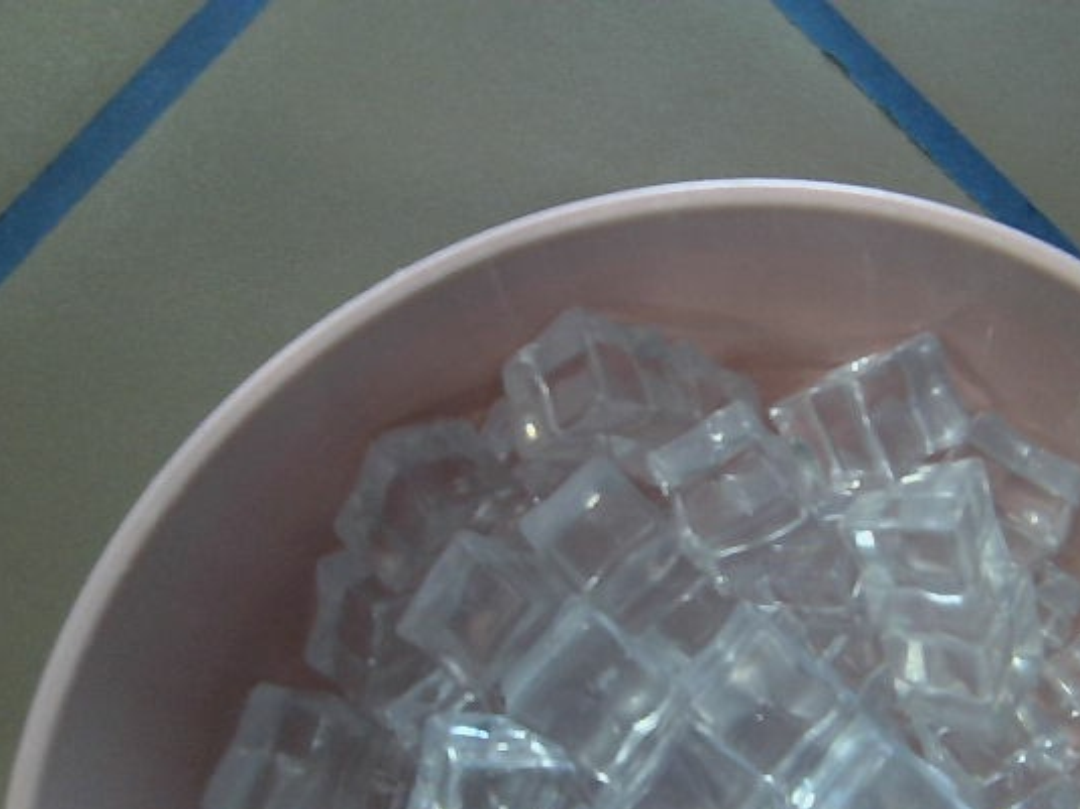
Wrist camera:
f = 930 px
Q: Hey, how wide's the ice seen at 883,412? Tell me briefly.
A: Looks like 0.026 m.
Q: What depth would a depth sensor at the camera report for the ice seen at 883,412? Tell me briefly.
A: 0.162 m or so.
